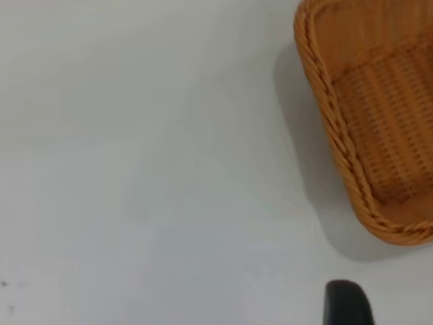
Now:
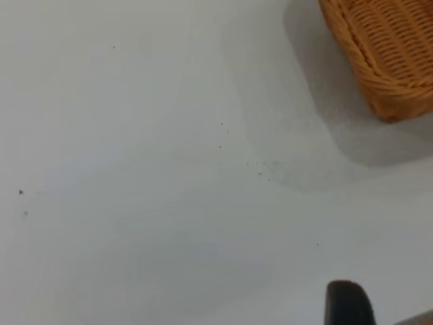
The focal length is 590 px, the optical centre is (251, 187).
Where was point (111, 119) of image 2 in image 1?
[83, 209]
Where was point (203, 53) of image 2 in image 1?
[186, 122]
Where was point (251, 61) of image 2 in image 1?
[240, 135]
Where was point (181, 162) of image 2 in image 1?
[162, 266]
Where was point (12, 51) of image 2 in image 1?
out of view
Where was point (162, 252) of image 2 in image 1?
out of view
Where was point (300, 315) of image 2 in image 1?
out of view
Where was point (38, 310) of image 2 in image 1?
out of view
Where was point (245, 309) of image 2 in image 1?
out of view
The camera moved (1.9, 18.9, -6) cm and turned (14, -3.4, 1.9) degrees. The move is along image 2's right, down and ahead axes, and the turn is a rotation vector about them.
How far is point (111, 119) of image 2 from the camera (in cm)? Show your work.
In image 1: (83, 209)
Lens distortion: small
With the camera's turn undone = (83, 209) rotated by (-14, 3.4, -1.9) degrees = (118, 361)
Parallax in y = 361 - 119 = 242 px
Pixels from centre = 361 - 187 = 174 px
Depth = (focal length × move down - pixels from centre × move ahead) / parallax = (590 × 18.9 - 174 × (-6)) / 242 = (11151 - (-1044)) / 242 = 12195 / 242 = 50.4 cm
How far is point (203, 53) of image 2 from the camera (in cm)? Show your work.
In image 1: (186, 122)
Lens distortion: small
With the camera's turn undone = (186, 122) rotated by (-14, 3.4, -1.9) degrees = (222, 269)
Parallax in y = 269 - 53 = 216 px
Pixels from centre = 269 - 187 = 82 px
Depth = (focal length × move down - pixels from centre × move ahead) / parallax = (590 × 18.9 - 82 × (-6)) / 216 = (11151 - (-492)) / 216 = 11643 / 216 = 53.9 cm
